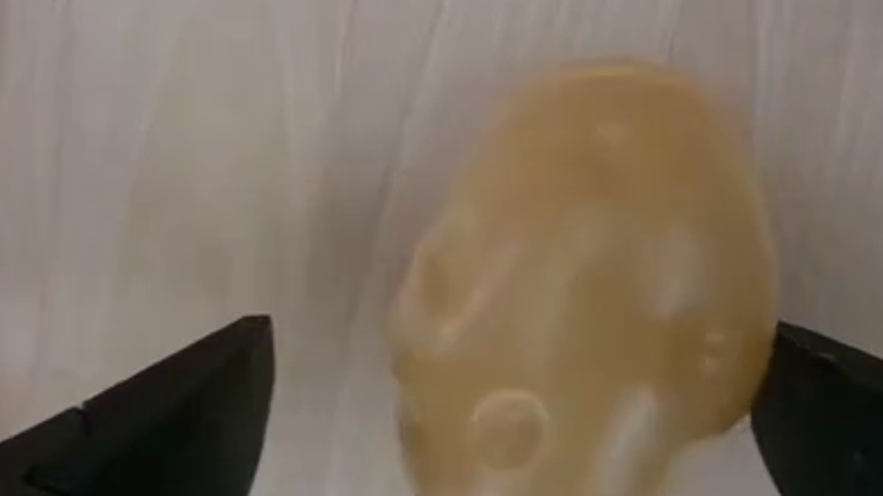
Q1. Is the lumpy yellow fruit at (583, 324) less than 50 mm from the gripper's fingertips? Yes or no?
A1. Yes

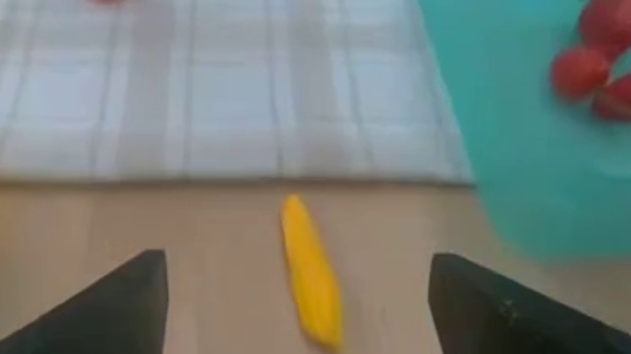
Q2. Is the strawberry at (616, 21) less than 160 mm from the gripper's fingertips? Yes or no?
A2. No

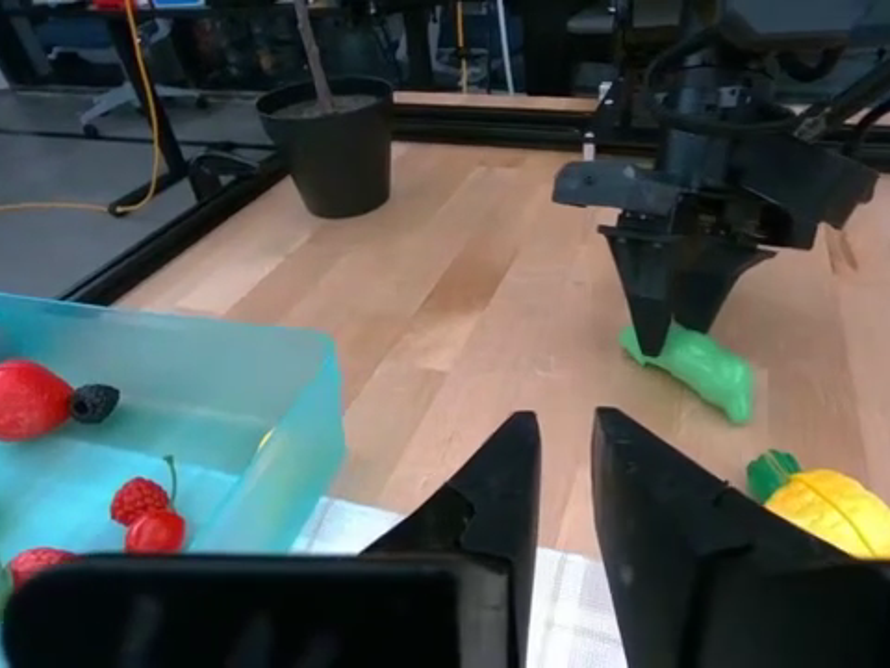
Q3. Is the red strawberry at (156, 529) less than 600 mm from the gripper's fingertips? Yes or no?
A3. Yes

